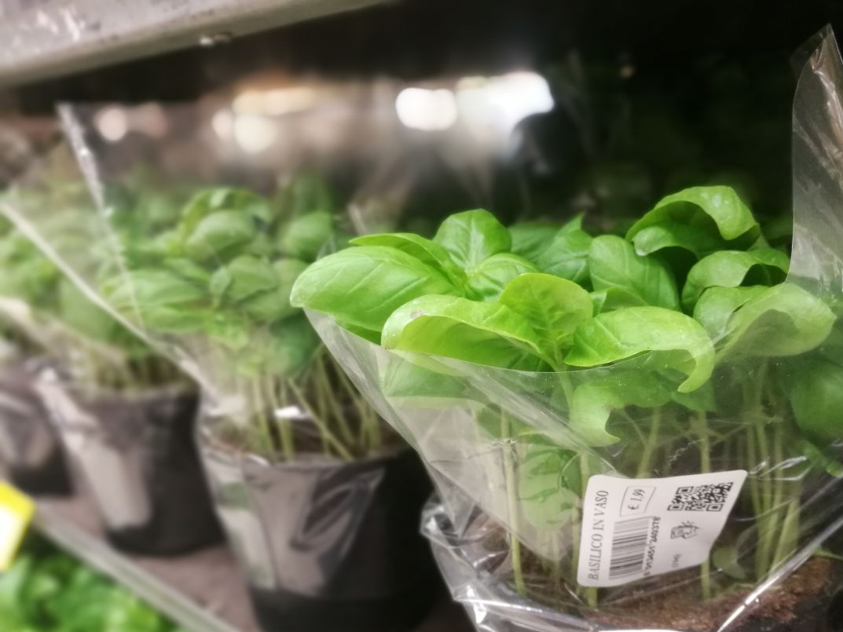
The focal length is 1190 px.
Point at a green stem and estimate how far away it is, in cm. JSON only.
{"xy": [705, 470], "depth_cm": 41.9}
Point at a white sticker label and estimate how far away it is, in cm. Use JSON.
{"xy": [652, 524], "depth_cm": 42.5}
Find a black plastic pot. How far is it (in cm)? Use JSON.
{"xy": [327, 543], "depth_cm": 55.5}
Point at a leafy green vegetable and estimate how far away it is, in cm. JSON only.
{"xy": [622, 366], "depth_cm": 38.5}
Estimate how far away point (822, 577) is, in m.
0.439
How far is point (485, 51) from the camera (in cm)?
76.1
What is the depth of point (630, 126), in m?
0.672
